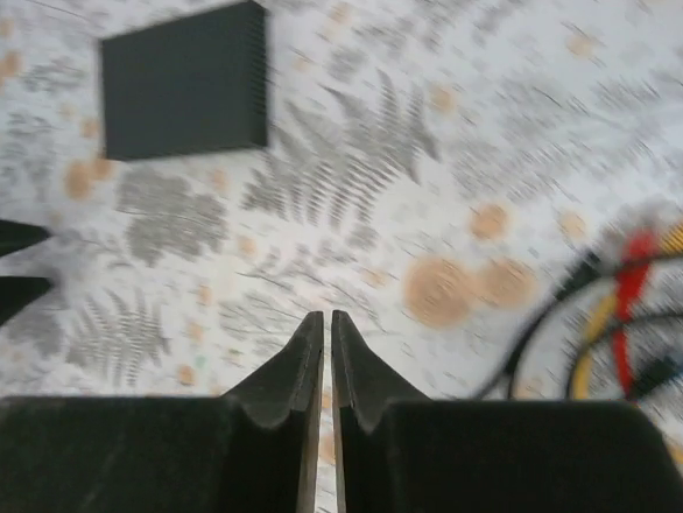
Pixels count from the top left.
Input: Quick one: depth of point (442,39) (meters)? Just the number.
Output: 0.282
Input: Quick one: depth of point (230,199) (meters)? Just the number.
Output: 0.360
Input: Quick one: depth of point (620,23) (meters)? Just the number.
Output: 0.244
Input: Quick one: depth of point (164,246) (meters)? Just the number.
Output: 0.394
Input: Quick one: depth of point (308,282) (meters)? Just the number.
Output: 0.337
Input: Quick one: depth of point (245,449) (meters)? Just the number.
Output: 0.036
